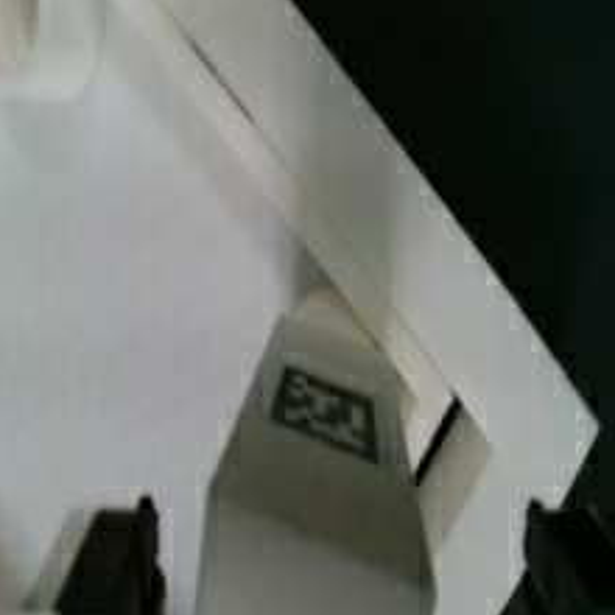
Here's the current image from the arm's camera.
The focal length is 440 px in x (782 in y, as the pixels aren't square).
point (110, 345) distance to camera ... 15.4 cm
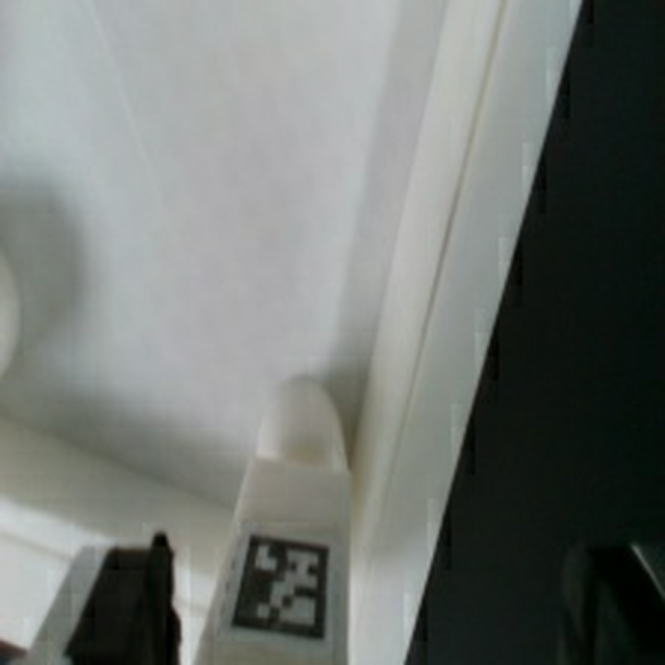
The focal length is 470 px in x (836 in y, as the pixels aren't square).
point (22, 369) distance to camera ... 15.0 cm
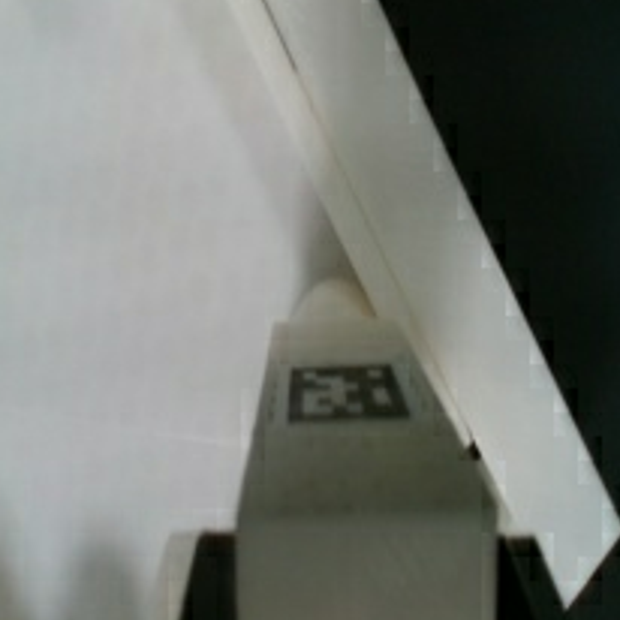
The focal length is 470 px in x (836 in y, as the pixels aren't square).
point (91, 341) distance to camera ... 14.9 cm
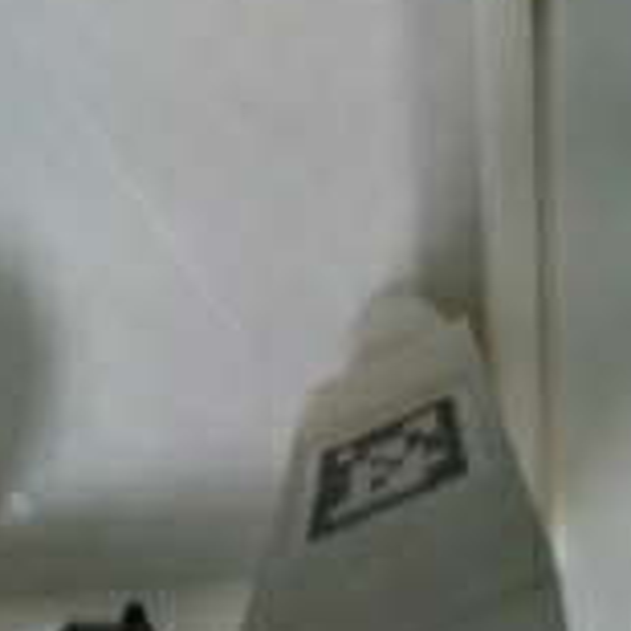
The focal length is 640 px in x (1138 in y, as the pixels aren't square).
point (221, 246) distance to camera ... 13.7 cm
